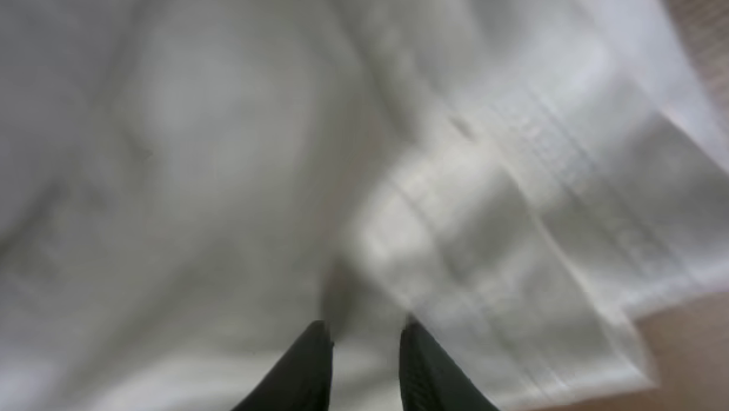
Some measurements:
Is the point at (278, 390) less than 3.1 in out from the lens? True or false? true
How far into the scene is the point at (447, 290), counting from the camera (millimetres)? 89 mm
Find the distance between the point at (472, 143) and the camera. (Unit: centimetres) 7.6 cm
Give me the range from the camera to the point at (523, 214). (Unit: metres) 0.080 m
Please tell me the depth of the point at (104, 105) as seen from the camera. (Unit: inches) 3.1 in
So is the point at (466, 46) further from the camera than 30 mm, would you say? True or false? true
